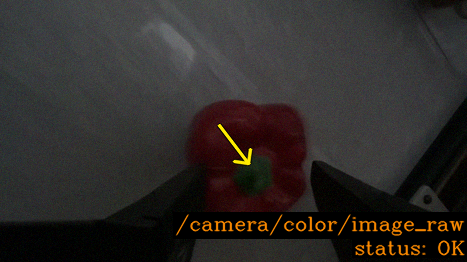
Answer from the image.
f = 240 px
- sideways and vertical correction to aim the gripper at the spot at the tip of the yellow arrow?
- Left 0.4cm, up 0.2cm
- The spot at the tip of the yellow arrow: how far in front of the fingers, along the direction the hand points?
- Around 0.6cm
